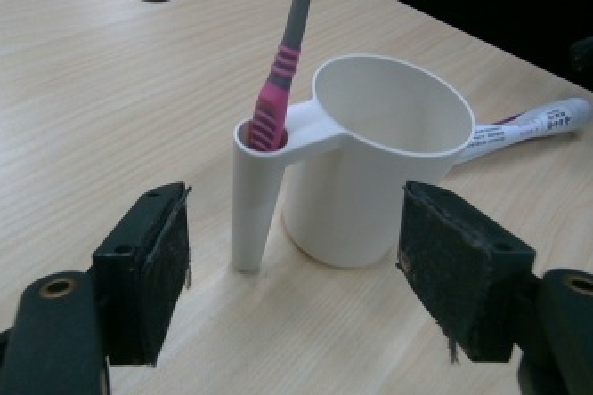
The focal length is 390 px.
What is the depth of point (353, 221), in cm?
19.0
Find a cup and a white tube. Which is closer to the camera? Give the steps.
Cup: pixel (381, 128), depth ≈ 22.5 cm
White tube: pixel (560, 116), depth ≈ 31.2 cm
Depths: 22.5 < 31.2
Answer: cup
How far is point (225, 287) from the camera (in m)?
0.210
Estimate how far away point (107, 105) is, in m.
0.294
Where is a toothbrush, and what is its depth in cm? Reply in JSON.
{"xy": [269, 118], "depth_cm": 14.1}
